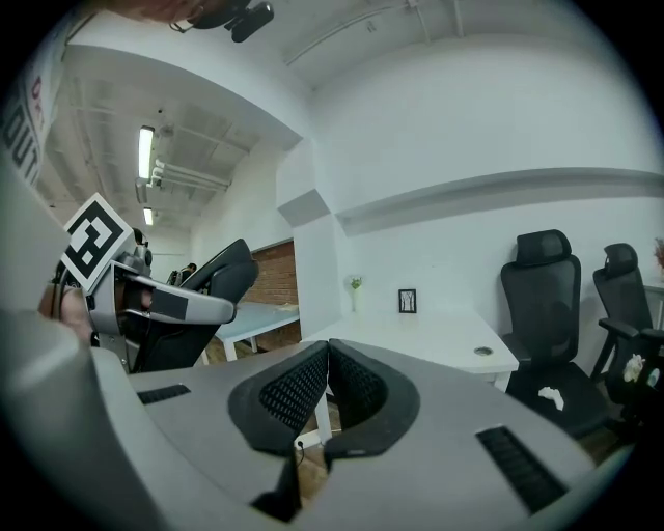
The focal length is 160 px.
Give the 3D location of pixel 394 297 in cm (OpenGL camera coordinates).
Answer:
(41.6, -24.0, -99.1)

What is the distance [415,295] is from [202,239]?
172.04 inches

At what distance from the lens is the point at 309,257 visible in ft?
3.838

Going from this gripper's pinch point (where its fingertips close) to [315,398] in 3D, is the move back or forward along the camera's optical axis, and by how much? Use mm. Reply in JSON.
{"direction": "back", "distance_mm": 24}

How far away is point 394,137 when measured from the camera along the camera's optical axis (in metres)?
0.827

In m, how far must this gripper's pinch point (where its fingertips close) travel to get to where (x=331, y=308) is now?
0.978

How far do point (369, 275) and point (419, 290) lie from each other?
351 mm

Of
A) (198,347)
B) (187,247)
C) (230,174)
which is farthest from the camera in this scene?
(187,247)

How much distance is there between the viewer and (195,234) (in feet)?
12.095

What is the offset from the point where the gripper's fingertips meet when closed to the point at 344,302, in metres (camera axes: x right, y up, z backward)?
(0.093, -0.228, -0.938)

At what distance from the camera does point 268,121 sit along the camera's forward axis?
0.851 metres

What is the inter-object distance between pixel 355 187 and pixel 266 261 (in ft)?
4.437

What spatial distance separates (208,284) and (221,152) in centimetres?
294.6

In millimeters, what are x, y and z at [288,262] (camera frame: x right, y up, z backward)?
(-448, -18, -1584)

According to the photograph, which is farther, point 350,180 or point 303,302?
point 303,302

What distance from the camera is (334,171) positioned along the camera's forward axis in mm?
1076

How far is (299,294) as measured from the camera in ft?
4.016

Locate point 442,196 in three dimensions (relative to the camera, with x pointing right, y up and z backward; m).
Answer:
(0.698, 0.410, -0.834)

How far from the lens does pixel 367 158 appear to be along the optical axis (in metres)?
0.934

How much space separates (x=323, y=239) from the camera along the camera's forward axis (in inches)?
43.35

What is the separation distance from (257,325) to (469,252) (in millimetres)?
1472

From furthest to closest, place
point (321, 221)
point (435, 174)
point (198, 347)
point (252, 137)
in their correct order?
point (252, 137), point (321, 221), point (435, 174), point (198, 347)

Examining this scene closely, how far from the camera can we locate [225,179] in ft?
7.694

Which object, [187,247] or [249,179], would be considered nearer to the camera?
[249,179]

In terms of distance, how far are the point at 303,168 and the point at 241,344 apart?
2615mm

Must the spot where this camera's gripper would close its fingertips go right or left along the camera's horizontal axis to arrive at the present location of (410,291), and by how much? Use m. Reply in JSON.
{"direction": "right", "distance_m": 0.503}

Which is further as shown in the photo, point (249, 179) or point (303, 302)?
point (249, 179)
